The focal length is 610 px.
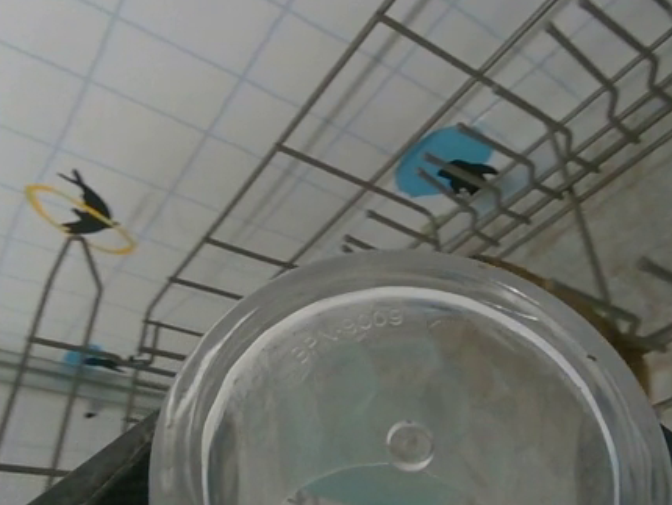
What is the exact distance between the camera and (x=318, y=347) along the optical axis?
0.294 feet

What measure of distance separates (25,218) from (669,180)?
19.84 inches

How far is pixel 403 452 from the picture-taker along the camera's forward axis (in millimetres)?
86

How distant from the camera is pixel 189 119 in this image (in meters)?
0.440

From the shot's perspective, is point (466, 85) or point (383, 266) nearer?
point (383, 266)

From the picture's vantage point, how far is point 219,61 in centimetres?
39.6

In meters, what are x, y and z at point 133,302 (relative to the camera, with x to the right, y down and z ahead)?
(-0.213, 0.052, 0.669)

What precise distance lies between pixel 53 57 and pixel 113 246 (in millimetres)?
218

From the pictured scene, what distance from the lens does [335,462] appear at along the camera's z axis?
0.087 m

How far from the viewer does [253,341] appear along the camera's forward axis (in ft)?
0.290

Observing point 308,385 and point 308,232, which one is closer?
point 308,385

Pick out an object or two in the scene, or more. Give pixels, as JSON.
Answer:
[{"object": "clear cup", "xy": [408, 444]}]

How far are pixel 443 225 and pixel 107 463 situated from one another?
45.0 centimetres

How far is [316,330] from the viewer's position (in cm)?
9.0

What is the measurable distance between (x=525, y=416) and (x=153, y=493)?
4.8cm

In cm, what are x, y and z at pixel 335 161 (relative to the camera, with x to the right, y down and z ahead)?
(0.0, -7.0, 47.2)

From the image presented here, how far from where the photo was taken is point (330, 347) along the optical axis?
0.090 metres

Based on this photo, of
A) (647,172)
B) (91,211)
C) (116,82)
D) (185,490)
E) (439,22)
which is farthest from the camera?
(91,211)
